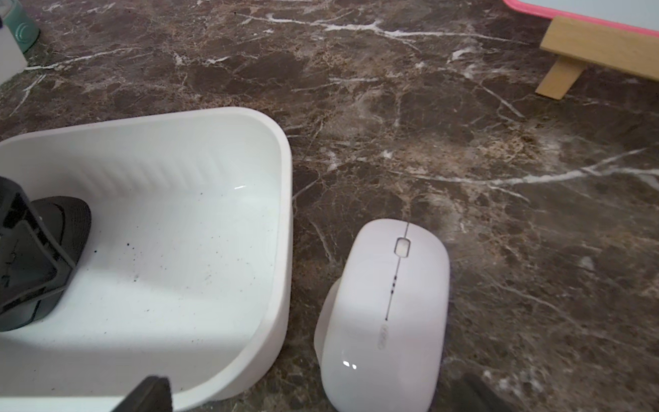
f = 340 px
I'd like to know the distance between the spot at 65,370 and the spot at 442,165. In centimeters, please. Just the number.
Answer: 28.5
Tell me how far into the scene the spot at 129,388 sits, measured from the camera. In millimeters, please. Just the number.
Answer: 192
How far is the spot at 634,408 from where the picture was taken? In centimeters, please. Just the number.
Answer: 17.3
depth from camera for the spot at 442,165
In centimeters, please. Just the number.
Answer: 25.9
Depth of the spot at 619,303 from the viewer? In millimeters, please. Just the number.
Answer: 198
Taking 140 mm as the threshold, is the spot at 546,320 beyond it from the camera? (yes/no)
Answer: yes
